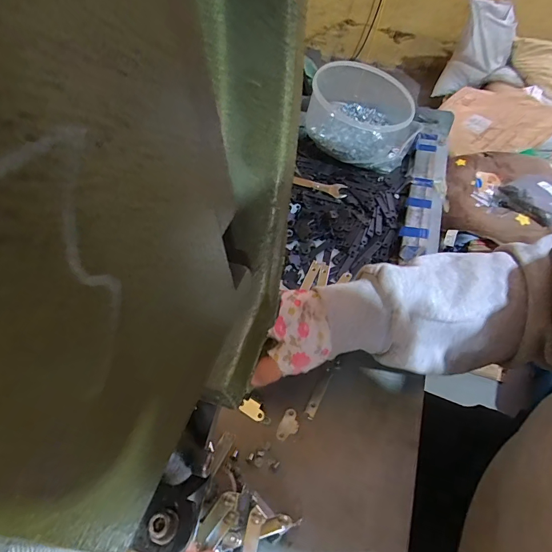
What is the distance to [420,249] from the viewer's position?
431 mm

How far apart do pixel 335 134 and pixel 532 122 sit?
1.611 metres

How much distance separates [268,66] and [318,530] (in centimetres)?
31.3

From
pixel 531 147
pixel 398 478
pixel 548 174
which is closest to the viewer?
pixel 398 478

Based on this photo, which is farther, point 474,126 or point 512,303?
point 474,126

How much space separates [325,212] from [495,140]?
5.292 feet

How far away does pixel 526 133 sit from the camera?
5.471 feet

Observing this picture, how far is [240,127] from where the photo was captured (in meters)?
0.150

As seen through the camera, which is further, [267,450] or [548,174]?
[548,174]

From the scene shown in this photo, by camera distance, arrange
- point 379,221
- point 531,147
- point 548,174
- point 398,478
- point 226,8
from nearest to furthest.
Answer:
point 226,8
point 398,478
point 379,221
point 548,174
point 531,147

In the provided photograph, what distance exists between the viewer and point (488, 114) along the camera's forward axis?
1.757 m

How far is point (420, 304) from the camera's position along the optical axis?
1.030 ft

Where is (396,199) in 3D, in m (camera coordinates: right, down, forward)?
(0.167, -0.105, 0.519)

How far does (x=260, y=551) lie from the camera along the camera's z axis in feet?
0.926

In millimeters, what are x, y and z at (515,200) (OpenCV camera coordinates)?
(563, -177, 884)

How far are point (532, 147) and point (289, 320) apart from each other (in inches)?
74.38

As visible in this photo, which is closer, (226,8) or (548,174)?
(226,8)

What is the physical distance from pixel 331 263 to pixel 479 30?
2.064 meters

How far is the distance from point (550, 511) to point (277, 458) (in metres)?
0.194

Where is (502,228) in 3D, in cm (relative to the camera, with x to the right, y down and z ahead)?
(53.5, -11.1, 88.7)

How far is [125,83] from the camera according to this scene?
0.442 feet

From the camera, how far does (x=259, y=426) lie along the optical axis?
33.8 cm

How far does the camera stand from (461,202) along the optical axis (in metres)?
0.948
